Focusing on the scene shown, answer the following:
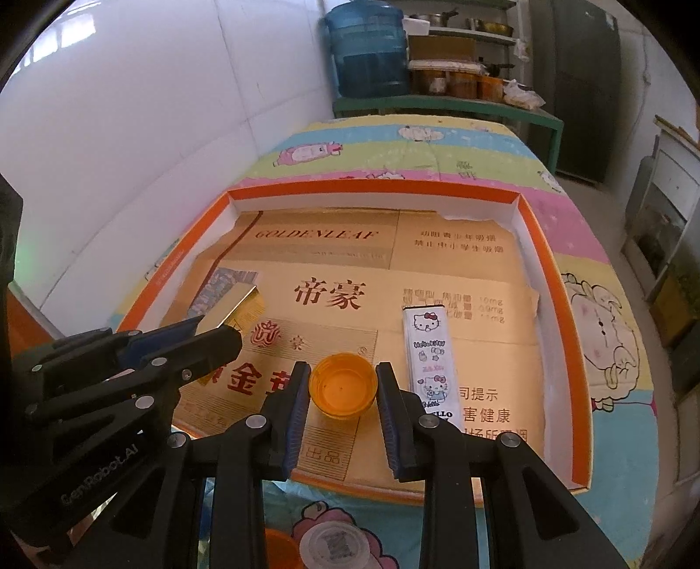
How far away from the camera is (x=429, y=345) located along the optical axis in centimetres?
13.3

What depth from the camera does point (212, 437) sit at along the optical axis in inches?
2.77

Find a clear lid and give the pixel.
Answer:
(334, 545)

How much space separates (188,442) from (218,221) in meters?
0.247

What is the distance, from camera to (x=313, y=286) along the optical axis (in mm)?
185

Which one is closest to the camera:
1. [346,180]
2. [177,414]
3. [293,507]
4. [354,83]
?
[293,507]

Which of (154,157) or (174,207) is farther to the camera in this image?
(174,207)

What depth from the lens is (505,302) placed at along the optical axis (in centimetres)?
15.4

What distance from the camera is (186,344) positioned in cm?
10.1

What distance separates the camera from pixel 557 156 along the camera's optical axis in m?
0.627

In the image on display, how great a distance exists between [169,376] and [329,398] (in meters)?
0.070

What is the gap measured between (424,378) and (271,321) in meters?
0.103

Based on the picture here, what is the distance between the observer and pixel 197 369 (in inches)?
3.92

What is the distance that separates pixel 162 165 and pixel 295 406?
1.130 feet

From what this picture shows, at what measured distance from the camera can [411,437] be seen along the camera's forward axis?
74 mm

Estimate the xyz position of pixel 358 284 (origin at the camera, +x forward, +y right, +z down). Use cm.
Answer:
(18.0, 0.8, -1.0)

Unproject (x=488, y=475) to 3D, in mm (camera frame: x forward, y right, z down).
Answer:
(61, 44, 53)
